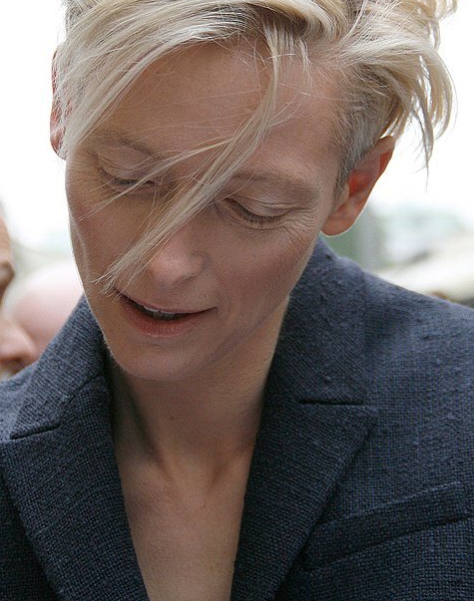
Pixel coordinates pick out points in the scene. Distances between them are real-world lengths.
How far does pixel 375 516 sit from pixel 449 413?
0.19 m

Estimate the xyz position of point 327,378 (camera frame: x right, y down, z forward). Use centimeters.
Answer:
(13, 12, 189)

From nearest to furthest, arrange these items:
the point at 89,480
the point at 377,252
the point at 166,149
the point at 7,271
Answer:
1. the point at 166,149
2. the point at 89,480
3. the point at 7,271
4. the point at 377,252

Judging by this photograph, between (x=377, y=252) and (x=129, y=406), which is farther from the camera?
(x=377, y=252)

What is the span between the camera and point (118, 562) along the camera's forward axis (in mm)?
1731

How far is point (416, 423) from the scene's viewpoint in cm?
184

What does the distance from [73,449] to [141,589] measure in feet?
0.73

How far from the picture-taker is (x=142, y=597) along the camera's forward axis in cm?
171

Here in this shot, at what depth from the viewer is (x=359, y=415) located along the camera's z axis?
185cm

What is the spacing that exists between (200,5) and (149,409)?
68 centimetres

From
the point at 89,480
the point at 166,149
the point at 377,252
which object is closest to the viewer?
the point at 166,149

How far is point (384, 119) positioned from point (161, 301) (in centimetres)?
42

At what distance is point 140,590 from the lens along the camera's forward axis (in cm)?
172

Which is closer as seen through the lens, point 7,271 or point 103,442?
point 103,442

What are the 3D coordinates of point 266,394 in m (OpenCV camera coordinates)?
(0.04, 0.14, 1.90)

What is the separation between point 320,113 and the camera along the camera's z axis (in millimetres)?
1603

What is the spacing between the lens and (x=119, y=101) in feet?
4.90

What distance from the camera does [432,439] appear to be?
71.5 inches

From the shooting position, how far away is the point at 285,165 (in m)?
1.57

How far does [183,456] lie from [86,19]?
0.71 meters

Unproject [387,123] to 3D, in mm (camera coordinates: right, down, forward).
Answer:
(208, -245, 1765)

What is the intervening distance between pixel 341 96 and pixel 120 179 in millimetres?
311

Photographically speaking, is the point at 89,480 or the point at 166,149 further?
the point at 89,480
